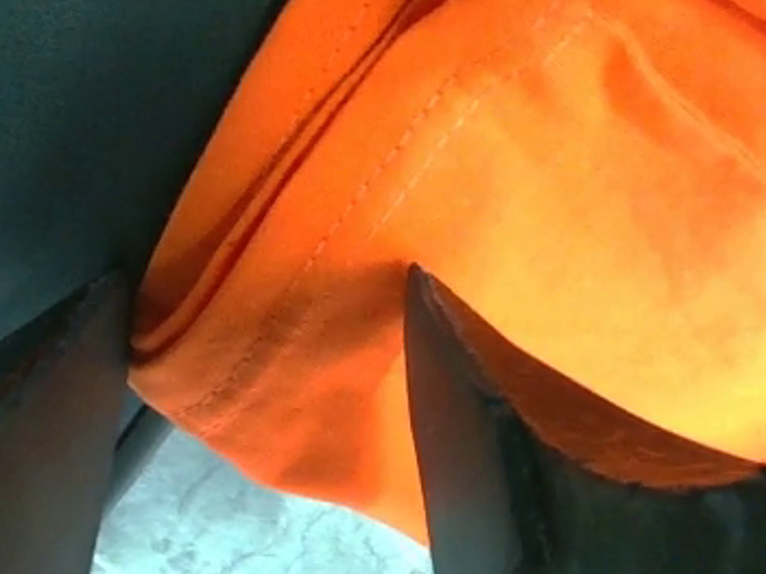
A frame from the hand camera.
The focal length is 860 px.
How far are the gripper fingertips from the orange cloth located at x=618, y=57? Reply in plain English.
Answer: Straight-line range from the fingertips to the orange cloth: 2.7 inches.
